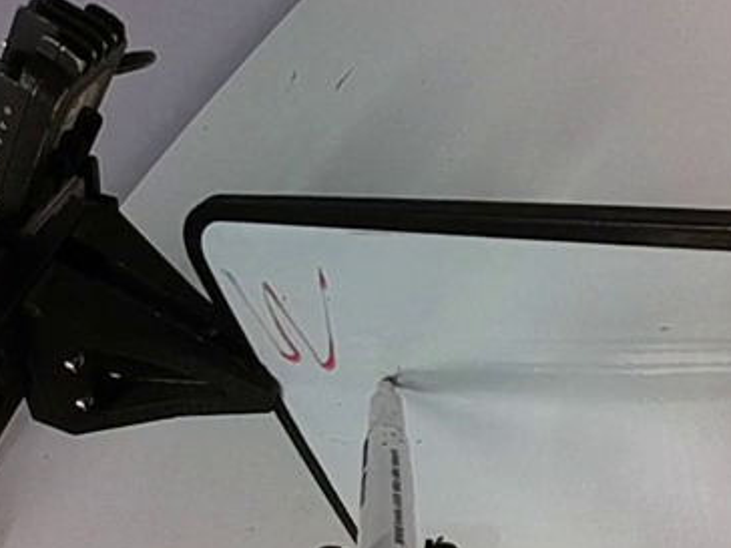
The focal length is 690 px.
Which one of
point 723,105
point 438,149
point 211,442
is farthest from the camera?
point 438,149

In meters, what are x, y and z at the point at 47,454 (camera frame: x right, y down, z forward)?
(-0.245, 0.142, 0.487)

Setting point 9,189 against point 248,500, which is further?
point 248,500

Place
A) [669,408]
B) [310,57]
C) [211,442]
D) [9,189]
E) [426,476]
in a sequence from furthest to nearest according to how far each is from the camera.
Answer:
[310,57] → [211,442] → [426,476] → [9,189] → [669,408]

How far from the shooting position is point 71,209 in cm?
21.4

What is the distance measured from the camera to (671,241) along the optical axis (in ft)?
0.34

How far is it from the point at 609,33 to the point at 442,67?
5.08 inches

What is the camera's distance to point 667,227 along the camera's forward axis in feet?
0.34

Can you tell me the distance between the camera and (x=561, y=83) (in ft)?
1.43

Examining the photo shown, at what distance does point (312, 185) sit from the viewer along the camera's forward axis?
0.50m

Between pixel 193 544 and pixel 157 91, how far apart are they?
0.43 metres

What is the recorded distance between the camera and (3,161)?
0.531ft

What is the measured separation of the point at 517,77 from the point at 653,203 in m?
0.15

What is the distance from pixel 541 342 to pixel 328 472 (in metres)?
0.12

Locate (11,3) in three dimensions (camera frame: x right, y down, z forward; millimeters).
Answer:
(-308, -227, 511)

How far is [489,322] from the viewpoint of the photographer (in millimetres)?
142

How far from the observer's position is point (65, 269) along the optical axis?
7.77 inches

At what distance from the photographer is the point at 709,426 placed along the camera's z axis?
12.7 centimetres

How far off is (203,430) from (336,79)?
30.8 centimetres

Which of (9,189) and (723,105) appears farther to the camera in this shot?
(723,105)

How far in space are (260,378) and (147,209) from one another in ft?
1.41

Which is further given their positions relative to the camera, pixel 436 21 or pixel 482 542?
pixel 436 21

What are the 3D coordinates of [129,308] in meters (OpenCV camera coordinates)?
(-0.072, 0.011, 0.202)
